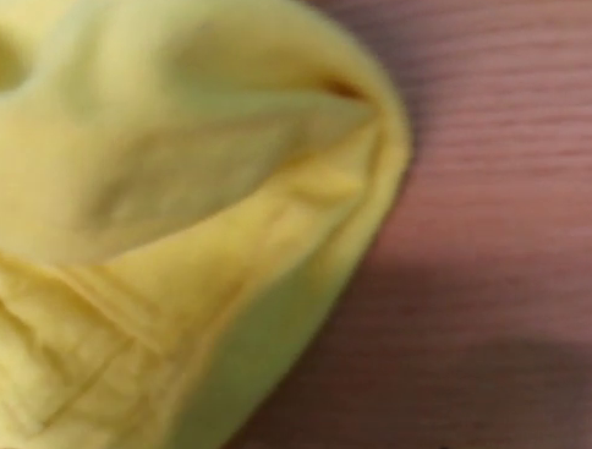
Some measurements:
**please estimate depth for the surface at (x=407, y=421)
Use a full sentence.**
The surface at (x=407, y=421) has a depth from the camera of 111mm.

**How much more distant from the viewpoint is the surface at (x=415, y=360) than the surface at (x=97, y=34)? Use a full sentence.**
The extra depth of the surface at (x=415, y=360) over the surface at (x=97, y=34) is 41mm.

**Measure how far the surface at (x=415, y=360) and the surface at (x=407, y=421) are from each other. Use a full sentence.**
The distance from the surface at (x=415, y=360) to the surface at (x=407, y=421) is 14mm.

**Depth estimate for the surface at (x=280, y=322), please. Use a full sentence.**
The camera's distance to the surface at (x=280, y=322) comes out to 120mm.

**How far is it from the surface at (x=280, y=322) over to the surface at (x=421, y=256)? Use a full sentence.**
The straight-line distance between the surface at (x=280, y=322) and the surface at (x=421, y=256) is 36mm.

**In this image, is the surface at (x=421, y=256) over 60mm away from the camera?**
Yep.

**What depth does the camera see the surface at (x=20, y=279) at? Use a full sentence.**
The distance between the lens and the surface at (x=20, y=279) is 140mm.

